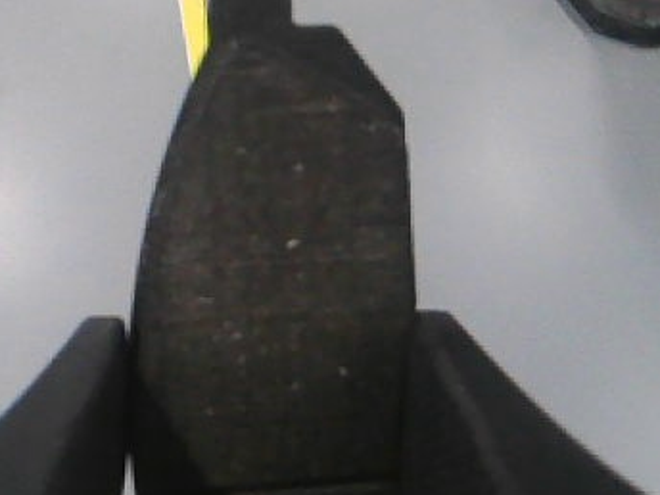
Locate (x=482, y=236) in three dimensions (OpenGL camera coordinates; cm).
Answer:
(24.5, 1.8, -155.1)

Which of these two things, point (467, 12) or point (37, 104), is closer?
point (37, 104)

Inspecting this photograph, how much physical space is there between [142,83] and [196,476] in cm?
172.5

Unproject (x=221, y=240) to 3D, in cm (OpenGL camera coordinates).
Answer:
(-1.5, 0.1, -12.9)

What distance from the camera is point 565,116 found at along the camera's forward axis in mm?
1779

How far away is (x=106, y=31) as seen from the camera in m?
1.909

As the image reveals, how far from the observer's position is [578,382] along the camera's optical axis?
4.482ft

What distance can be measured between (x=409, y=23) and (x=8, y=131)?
0.855 metres

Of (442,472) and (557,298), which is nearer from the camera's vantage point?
(442,472)

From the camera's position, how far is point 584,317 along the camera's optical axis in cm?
144.8

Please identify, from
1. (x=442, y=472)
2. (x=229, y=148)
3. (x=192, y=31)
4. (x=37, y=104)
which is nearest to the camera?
(x=442, y=472)

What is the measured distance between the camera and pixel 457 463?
0.104 m

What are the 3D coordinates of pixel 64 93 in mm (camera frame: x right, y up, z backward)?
(-505, 292, -1755)

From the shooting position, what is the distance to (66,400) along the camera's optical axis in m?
0.107

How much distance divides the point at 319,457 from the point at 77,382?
3.6 centimetres

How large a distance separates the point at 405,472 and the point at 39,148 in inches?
63.56

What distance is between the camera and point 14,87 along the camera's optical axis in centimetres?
176.4

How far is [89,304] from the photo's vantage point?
1400 millimetres

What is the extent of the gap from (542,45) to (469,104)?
10.50 inches

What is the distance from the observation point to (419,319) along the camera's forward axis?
130mm

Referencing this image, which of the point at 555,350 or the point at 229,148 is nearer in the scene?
the point at 229,148

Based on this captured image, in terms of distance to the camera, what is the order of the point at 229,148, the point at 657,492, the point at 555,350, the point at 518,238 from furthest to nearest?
the point at 518,238 → the point at 555,350 → the point at 657,492 → the point at 229,148

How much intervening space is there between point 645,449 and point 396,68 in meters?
0.878
